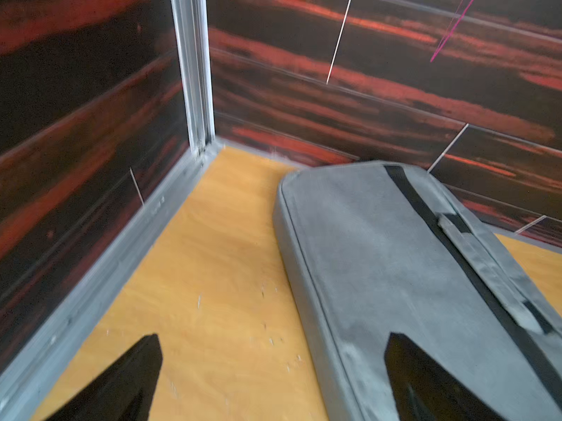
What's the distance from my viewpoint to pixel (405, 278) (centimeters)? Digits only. 29.6
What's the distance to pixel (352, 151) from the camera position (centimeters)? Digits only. 45.2
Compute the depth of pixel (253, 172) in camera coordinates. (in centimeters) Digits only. 46.0
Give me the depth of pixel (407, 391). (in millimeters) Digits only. 70
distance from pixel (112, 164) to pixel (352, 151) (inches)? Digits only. 15.7
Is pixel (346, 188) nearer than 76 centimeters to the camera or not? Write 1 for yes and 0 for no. 1
